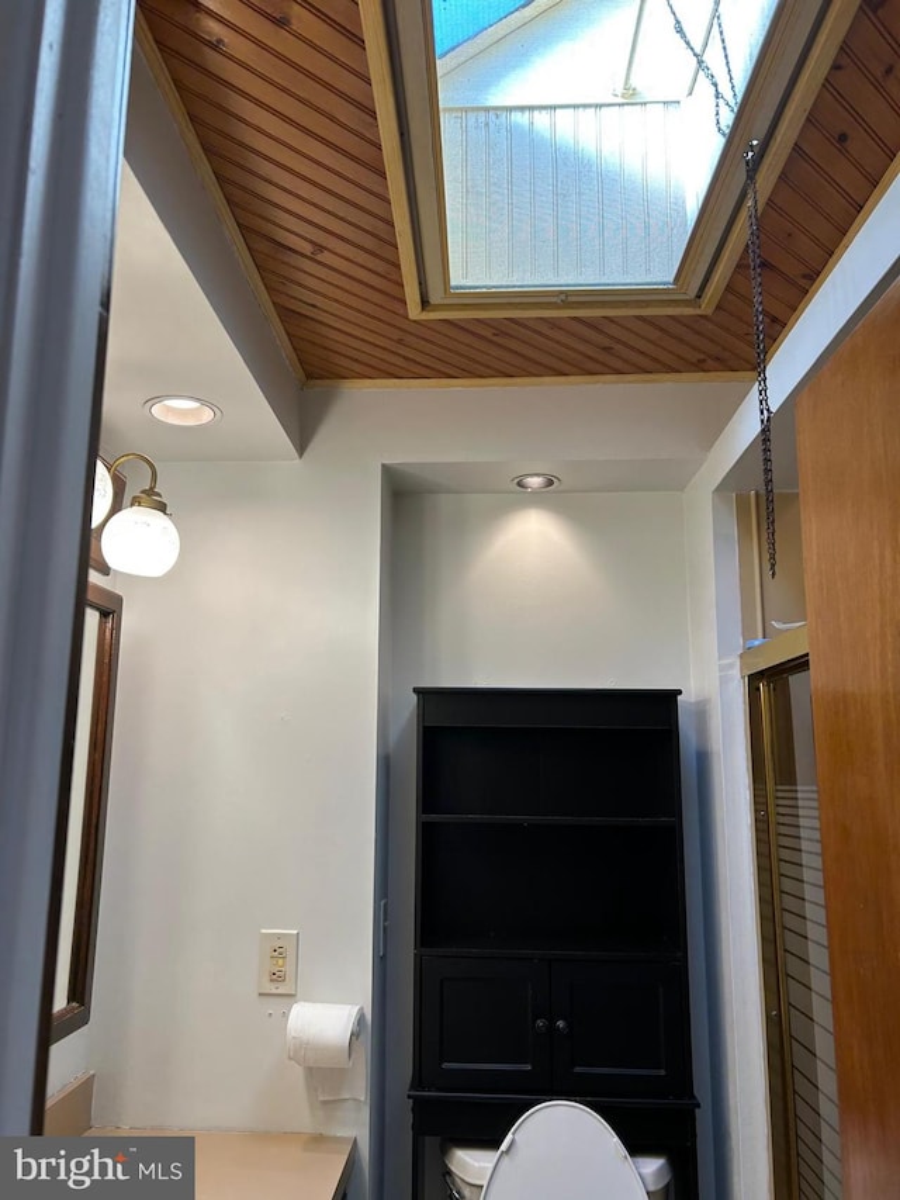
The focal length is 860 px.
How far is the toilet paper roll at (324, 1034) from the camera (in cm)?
193.5
